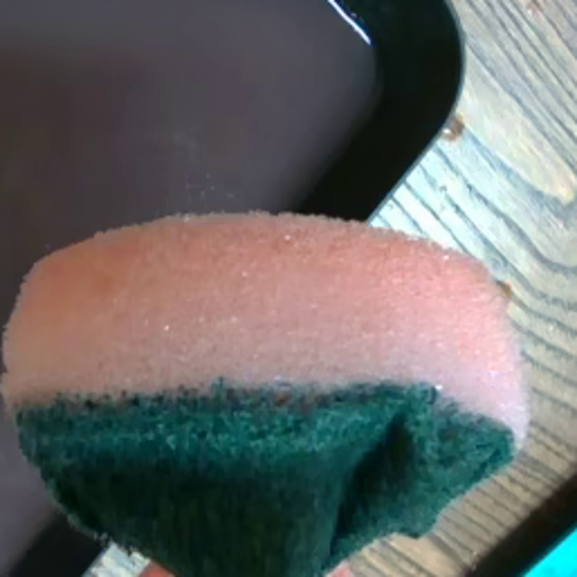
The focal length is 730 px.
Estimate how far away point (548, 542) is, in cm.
28.0
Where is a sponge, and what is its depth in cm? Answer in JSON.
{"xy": [266, 389], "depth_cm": 6.6}
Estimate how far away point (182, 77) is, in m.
0.203
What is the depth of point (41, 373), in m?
0.070
